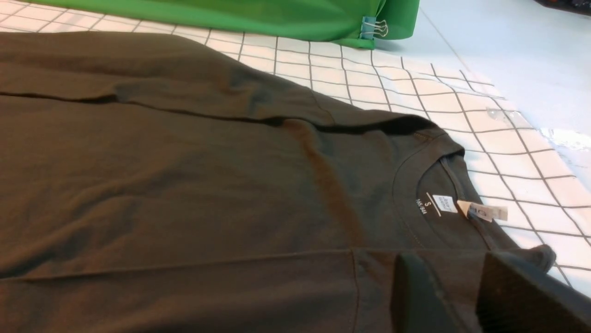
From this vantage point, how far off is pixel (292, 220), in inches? 12.7 inches.
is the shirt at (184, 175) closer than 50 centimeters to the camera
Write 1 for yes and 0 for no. 1
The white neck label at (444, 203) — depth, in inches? 14.8 inches.
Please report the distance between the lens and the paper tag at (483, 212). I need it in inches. 14.5 inches.
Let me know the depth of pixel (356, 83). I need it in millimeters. 548 millimeters.
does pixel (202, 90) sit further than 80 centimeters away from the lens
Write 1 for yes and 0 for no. 0
